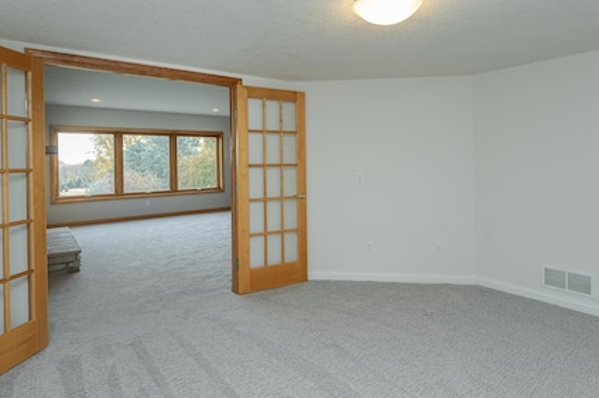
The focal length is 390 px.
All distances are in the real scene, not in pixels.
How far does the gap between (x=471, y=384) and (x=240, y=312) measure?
192 cm

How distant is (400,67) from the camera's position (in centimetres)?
360

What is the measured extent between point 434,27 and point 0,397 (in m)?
3.41

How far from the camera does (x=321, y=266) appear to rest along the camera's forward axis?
14.6 feet

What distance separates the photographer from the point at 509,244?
12.8 ft

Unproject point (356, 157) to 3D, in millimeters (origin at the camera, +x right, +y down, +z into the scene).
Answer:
(643, -476, 4314)

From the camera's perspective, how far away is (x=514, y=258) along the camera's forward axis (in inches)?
152

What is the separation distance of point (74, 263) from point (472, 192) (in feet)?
15.3

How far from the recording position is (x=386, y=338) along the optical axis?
299 centimetres

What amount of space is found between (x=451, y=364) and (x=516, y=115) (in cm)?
244

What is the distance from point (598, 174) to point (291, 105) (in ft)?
9.57

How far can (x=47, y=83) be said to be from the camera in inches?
227

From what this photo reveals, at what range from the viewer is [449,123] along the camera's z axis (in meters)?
4.08

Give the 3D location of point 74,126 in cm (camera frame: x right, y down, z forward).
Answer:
(-466, -154, 822)

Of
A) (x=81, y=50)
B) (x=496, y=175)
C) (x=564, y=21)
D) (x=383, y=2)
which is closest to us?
(x=383, y=2)

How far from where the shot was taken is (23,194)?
2738 mm

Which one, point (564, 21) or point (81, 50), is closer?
point (564, 21)

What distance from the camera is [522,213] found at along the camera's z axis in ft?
12.3

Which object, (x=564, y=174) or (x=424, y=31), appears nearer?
(x=424, y=31)

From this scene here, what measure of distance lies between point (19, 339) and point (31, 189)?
971 millimetres

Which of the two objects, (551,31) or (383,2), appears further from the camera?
(551,31)

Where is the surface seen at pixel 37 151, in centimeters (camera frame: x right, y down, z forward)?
(-181, -34, 278)

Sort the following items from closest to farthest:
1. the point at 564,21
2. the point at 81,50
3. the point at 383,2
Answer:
the point at 383,2 < the point at 564,21 < the point at 81,50
